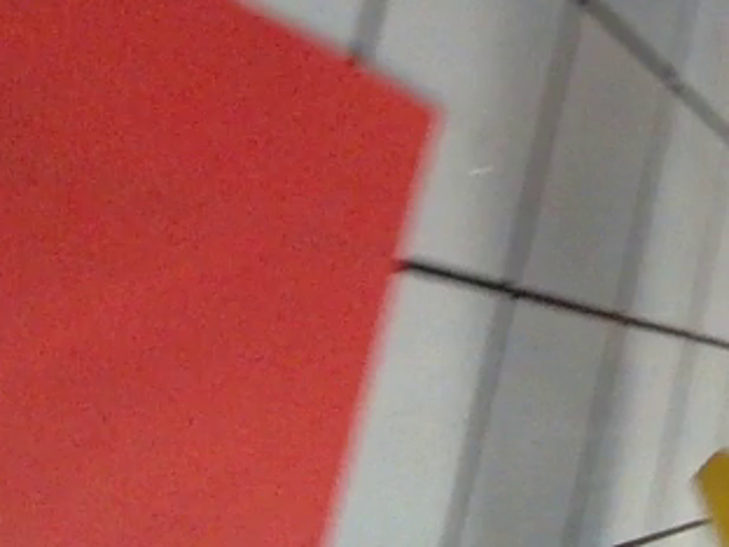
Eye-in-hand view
### How do the surface at x=517, y=8 and the surface at x=552, y=288 compare, which is closer to the camera?
the surface at x=517, y=8

### Does the surface at x=676, y=452 fall at a range of less than 80 cm from the camera?
yes

### How far apart are the surface at x=552, y=288 and the surface at x=283, y=57 in real space, point to point?
15.9 cm

### Relative to the camera, is the surface at x=26, y=169 farther off than the surface at x=188, y=211?
no

